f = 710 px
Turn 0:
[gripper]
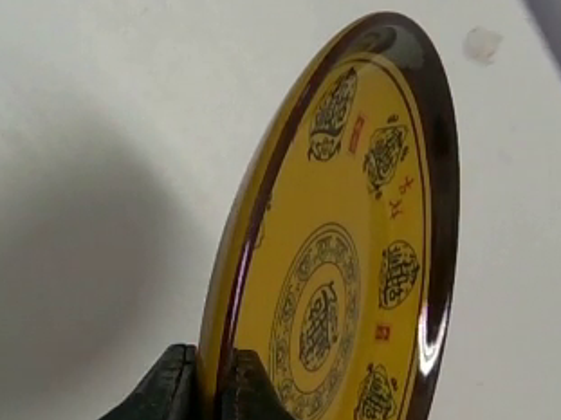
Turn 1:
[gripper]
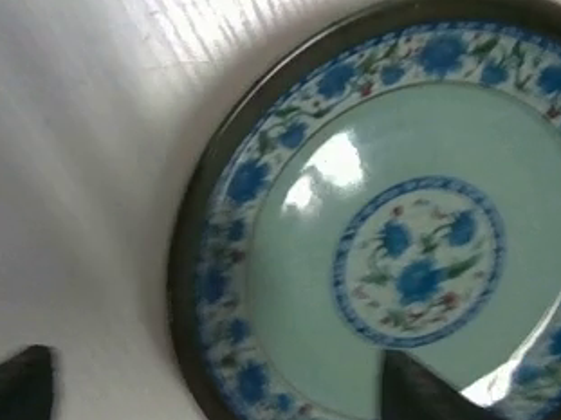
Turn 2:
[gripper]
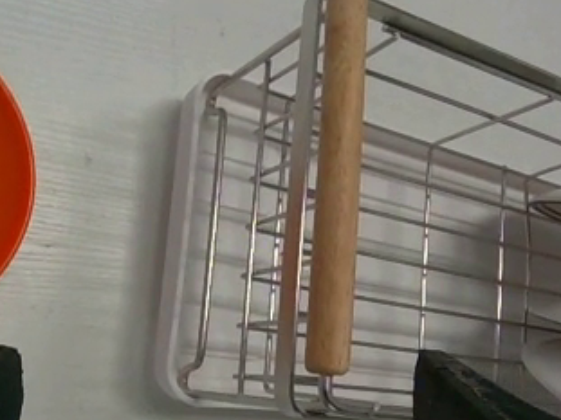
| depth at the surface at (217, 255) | 39.7 centimeters. |
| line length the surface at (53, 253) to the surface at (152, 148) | 8.3 centimeters. |
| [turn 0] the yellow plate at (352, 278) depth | 20.4 centimeters. |
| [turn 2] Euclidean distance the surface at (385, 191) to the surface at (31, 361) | 25.1 centimeters. |
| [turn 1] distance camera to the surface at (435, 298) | 21.4 centimeters. |
